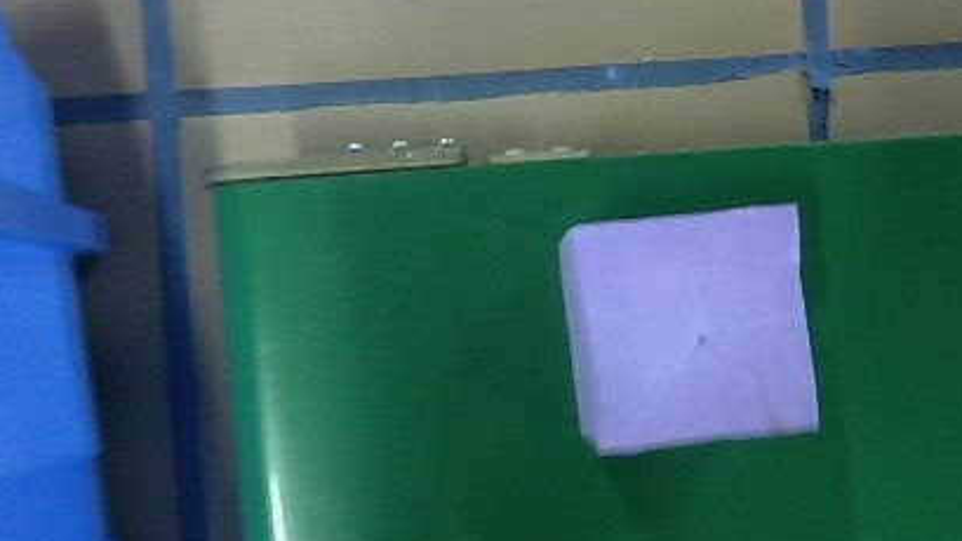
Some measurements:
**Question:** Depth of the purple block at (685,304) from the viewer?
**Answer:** 31.7 cm

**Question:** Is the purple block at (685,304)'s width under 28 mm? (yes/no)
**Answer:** no

